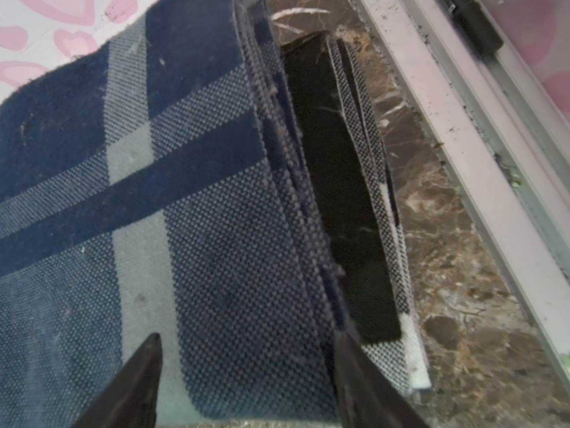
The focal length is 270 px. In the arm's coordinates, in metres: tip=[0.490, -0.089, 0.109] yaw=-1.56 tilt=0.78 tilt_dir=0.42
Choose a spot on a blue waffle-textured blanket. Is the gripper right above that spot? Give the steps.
Blue waffle-textured blanket: pixel (144, 223)
Going straight down, the gripper lands at: (249, 348)
Error right in the picture ≈ -0.053 m
Error up in the picture ≈ 0.045 m
Picture right, in the arm's axes = (cos(yaw), sin(yaw)) = (cos(-1.56), sin(-1.56)) = (0.011, -1.000)
Picture up, in the arm's axes = (-sin(yaw), cos(yaw)) = (1.000, 0.011)
Move = error right × picture right + error up × picture up = -0.053 × (0.011, -1.000) + 0.045 × (1.000, 0.011) = (0.044, 0.053) m
New position = tip + move = (0.490, -0.089) + (0.044, 0.053) = (0.534, -0.036) m
Distance to move = √(0.044² + 0.053²) = 0.069 m
Lined up (within 0.02 m)? 0.069 ≥ 0.02, so no
